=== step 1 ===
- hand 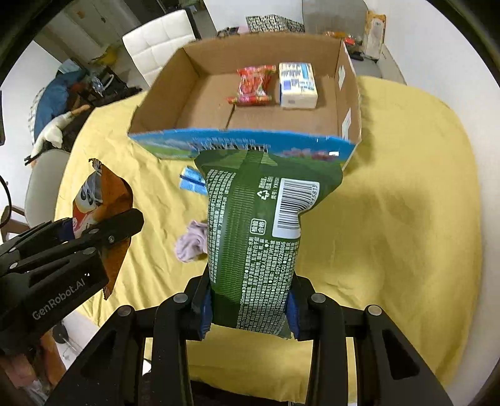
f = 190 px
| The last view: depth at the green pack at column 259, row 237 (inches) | 3.0 |
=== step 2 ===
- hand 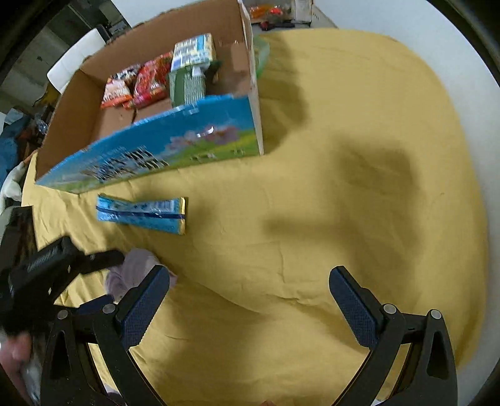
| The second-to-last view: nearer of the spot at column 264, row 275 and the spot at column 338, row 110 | spot at column 264, row 275 |
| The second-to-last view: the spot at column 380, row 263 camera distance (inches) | 8.7 |
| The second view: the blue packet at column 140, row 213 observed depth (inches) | 8.0 |
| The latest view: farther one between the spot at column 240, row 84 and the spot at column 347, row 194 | spot at column 240, row 84 |
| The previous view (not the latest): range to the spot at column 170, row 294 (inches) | 11.0 |
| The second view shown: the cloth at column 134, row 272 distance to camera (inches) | 7.1 |
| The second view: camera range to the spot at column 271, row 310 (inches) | 6.9 |
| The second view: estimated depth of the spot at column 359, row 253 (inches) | 6.5 |
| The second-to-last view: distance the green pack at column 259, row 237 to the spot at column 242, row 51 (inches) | 15.4 |
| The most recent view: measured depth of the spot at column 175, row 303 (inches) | 7.5 |
